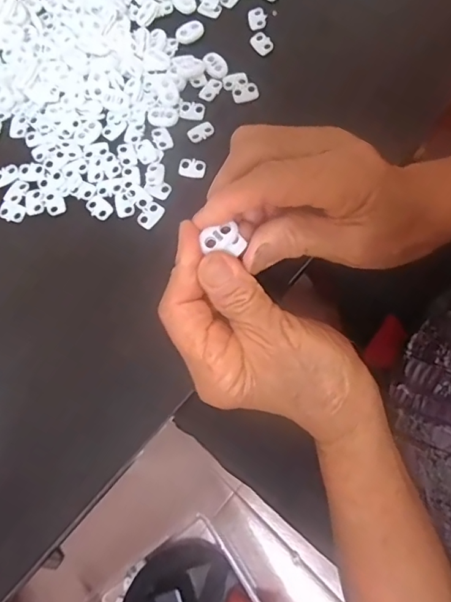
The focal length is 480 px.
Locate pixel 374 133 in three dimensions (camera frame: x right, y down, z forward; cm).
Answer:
(11.0, -12.3, 33.5)

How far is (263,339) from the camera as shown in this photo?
225mm

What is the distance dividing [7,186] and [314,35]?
0.253 metres

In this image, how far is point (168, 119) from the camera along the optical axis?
1.088 ft

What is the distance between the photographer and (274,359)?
0.224m

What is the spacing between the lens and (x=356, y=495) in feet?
0.832

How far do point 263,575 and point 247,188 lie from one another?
3.111 feet

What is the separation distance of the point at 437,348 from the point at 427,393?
3.7 centimetres

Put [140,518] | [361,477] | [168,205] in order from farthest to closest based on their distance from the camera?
1. [140,518]
2. [168,205]
3. [361,477]

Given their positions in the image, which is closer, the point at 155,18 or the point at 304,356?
the point at 304,356

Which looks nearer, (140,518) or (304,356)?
(304,356)

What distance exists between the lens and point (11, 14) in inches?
14.05

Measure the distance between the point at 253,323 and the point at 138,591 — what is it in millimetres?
864

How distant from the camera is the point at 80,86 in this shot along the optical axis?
337mm

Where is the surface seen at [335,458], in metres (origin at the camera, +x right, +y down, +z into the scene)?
(0.056, 0.078, 0.250)

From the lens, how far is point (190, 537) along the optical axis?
994 millimetres

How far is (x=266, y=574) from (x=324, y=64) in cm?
94.0

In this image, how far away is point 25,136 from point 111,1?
0.419ft

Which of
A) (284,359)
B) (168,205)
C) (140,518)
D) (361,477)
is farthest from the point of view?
(140,518)

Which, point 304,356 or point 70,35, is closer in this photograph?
point 304,356

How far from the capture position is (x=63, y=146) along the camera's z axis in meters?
0.336

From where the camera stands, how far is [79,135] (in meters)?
0.336

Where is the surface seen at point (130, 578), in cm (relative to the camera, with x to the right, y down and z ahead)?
(-17.4, 50.9, 97.5)
